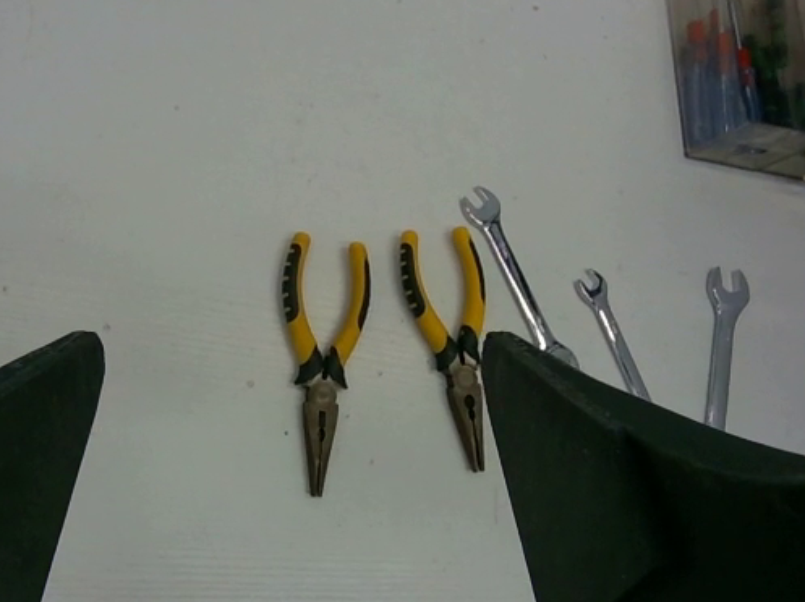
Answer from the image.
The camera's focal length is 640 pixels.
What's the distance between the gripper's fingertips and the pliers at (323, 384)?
9.4 inches.
